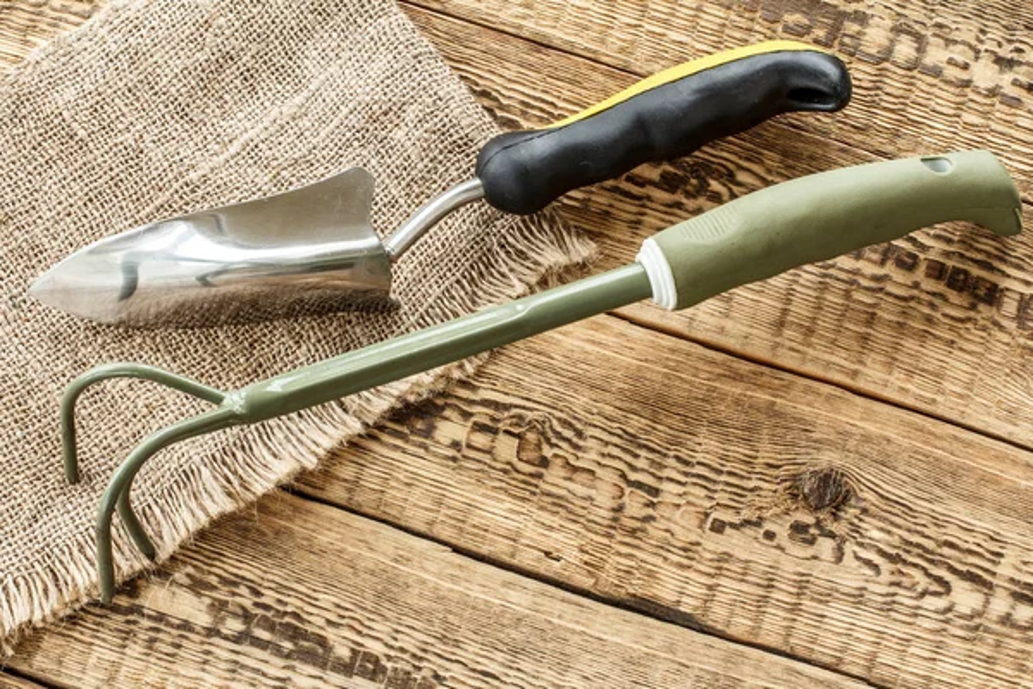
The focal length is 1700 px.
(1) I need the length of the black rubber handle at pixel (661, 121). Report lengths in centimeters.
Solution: 13.2
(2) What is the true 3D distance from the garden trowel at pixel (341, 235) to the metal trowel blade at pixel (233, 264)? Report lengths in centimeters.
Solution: 3.9
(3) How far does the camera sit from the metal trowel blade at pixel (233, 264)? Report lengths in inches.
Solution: 23.0
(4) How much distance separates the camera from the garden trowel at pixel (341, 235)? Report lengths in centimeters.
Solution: 59.2
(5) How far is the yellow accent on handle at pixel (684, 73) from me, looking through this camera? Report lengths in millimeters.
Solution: 596
